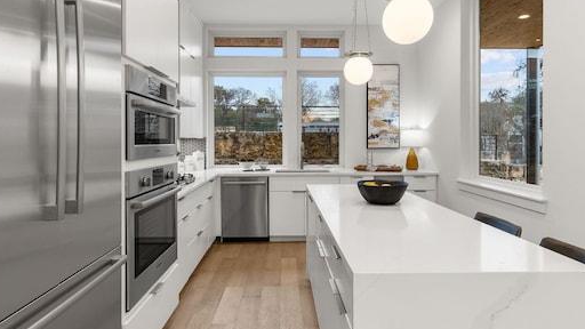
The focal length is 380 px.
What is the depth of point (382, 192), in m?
2.37
